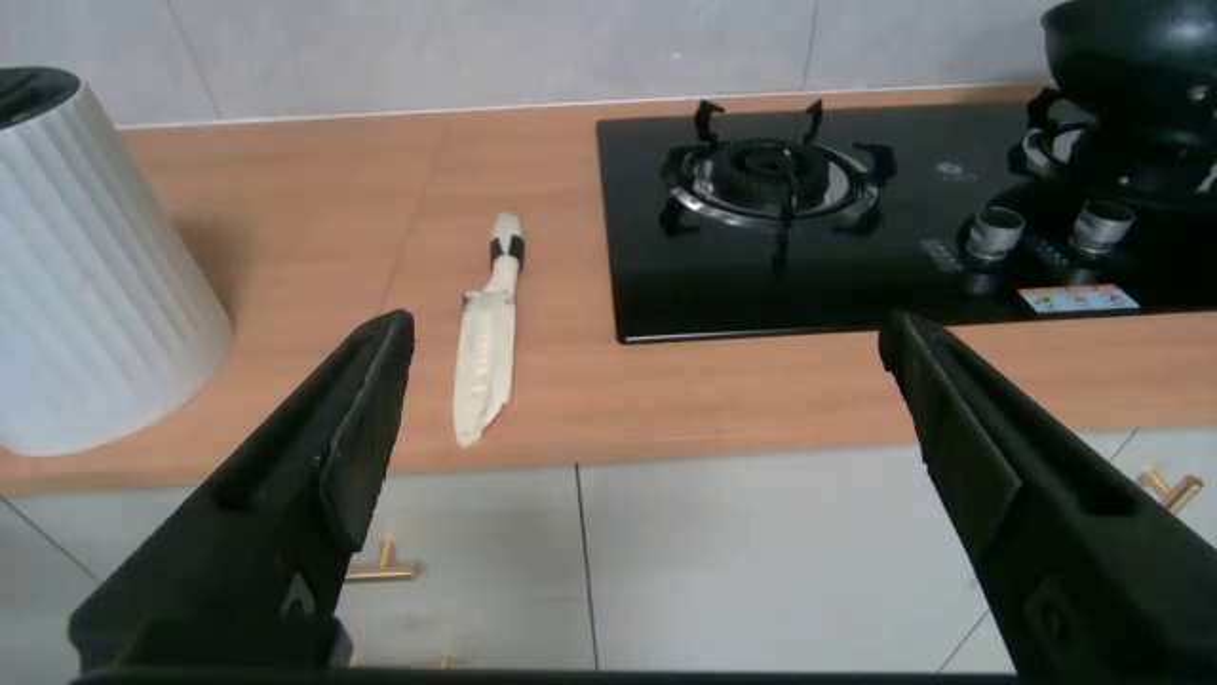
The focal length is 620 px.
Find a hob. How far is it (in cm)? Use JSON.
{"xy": [856, 210], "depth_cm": 54.2}
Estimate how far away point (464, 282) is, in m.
0.482
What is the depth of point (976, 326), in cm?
43.9
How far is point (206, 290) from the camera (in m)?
0.414
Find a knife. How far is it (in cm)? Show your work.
Pixel: (487, 343)
Endpoints: (461, 327), (514, 333)
Size in pixels = sqrt((514 - 461)^2 + (333 - 327)^2) = 53 px
True size ≈ 3.8 cm
Depth = focal length * true size / size in pixels = 620 * 3.8 / 53 = 44.5 cm
